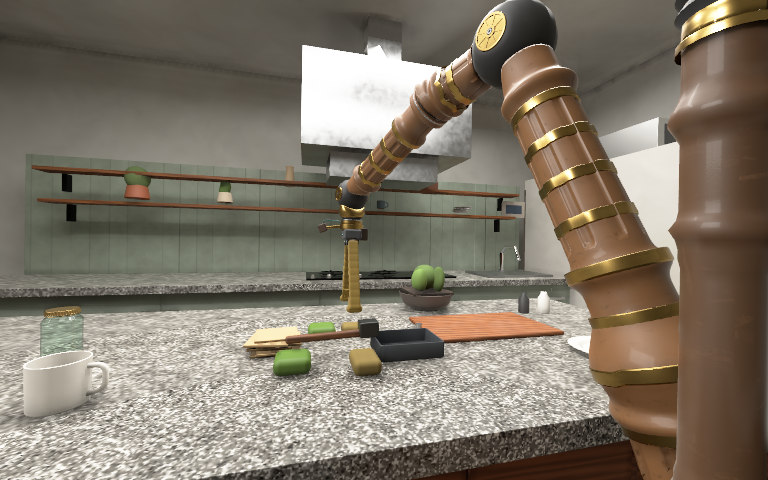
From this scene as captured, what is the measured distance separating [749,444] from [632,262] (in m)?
0.208

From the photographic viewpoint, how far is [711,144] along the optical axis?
17.2cm

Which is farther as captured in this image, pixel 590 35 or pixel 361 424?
pixel 590 35

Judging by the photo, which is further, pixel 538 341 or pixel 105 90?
pixel 105 90

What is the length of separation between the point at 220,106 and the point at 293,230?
59.60 inches

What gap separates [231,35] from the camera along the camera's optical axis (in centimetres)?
264.8

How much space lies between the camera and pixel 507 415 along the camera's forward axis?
0.635 meters

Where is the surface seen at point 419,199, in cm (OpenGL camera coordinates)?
(37.1, 42.3, -326.0)

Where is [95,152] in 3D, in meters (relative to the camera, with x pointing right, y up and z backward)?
(-2.690, 0.816, -2.911)

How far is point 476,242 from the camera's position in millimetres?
3427

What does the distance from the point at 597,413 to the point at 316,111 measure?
6.841ft

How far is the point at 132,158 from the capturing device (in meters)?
2.984

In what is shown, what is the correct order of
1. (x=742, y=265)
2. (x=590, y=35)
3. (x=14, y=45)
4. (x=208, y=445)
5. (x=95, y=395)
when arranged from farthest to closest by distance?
(x=14, y=45)
(x=590, y=35)
(x=95, y=395)
(x=208, y=445)
(x=742, y=265)

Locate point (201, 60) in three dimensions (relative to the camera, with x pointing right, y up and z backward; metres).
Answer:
(-1.772, 1.743, -3.032)

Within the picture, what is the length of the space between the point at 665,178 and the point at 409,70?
6.255ft

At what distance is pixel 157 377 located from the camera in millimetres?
779

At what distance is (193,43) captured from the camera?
2766 millimetres

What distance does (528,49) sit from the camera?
1.472 feet

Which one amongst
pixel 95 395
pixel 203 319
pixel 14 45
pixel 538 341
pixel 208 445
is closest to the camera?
pixel 208 445

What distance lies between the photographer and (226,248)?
2.811 metres

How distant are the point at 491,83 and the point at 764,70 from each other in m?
0.399

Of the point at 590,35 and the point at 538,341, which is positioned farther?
the point at 590,35

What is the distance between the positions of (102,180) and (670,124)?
3.481 metres
